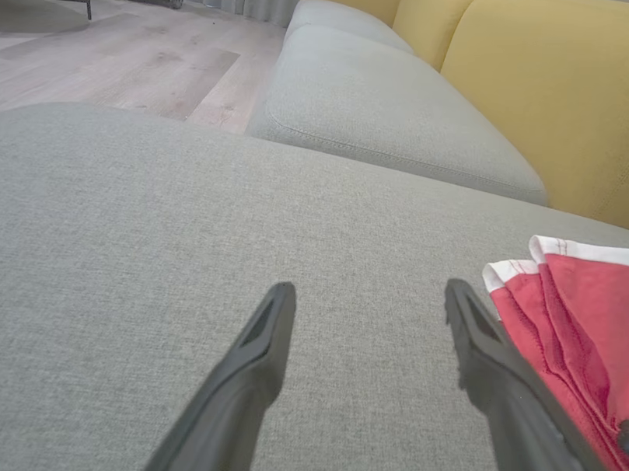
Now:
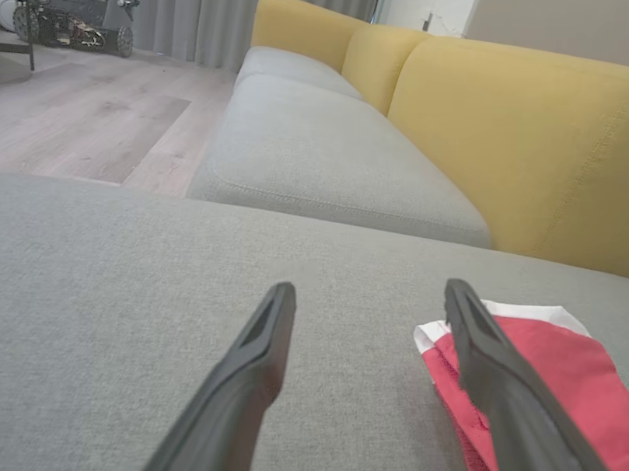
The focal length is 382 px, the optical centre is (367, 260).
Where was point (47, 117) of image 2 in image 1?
[105, 66]
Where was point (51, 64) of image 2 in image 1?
[107, 13]
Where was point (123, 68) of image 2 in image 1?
[174, 20]
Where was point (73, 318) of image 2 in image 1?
[157, 229]
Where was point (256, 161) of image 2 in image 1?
[312, 106]
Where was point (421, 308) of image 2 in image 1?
[485, 252]
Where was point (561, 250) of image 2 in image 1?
[622, 216]
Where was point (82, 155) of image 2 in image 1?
[138, 103]
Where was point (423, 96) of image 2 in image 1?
[481, 51]
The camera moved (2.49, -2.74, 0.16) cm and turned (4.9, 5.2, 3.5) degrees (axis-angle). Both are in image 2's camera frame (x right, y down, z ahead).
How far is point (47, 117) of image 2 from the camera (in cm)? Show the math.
In image 1: (105, 66)
Lens distortion: too large to triangulate
Depth by eye ≈ 141.0 cm
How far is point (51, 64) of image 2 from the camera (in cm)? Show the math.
In image 1: (107, 13)
Lens distortion: too large to triangulate
Depth by eye ≈ 202.5 cm
